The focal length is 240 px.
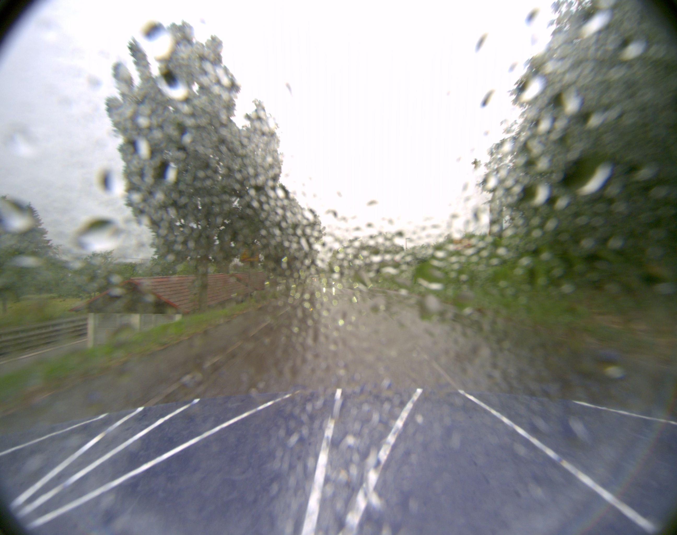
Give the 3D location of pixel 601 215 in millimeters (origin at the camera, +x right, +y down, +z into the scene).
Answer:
(5902, -1226, 5368)

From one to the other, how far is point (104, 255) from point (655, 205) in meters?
47.0

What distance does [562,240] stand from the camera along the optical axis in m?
6.47

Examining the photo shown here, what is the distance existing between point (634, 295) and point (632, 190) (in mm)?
2777

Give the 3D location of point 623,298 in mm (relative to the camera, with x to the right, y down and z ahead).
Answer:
(6653, 660, 5581)

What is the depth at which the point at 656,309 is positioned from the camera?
4.91 metres

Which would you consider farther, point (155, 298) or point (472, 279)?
point (155, 298)

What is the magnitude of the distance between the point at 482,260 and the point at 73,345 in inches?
1000

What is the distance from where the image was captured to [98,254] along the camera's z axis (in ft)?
103

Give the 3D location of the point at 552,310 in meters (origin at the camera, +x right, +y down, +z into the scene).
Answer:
(5.76, 1.08, 6.43)

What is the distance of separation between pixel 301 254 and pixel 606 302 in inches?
999

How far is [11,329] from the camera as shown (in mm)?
18538

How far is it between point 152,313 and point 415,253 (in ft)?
115

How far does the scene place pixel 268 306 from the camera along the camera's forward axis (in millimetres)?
11113

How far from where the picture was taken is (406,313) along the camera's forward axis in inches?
362

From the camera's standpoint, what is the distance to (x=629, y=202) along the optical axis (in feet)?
14.1

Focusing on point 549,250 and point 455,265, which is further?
point 455,265

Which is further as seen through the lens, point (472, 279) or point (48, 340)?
point (48, 340)

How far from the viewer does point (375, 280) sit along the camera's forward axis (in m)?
31.0

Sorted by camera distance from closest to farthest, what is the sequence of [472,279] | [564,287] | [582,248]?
[582,248], [564,287], [472,279]

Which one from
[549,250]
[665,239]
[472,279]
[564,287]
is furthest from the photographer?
[472,279]

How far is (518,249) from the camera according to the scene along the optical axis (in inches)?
700

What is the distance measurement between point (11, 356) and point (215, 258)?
17.3 m
